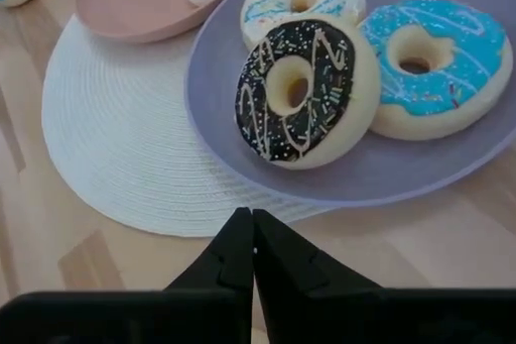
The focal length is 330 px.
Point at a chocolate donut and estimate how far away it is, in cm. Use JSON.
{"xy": [313, 50], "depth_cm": 15.7}
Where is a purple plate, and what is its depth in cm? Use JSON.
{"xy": [390, 170], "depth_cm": 17.2}
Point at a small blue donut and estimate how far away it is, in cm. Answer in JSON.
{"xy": [434, 92], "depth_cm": 15.5}
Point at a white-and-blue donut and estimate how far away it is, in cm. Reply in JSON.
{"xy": [260, 4], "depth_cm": 21.4}
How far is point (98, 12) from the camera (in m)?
0.311
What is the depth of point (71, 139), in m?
0.270
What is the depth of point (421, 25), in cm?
17.1
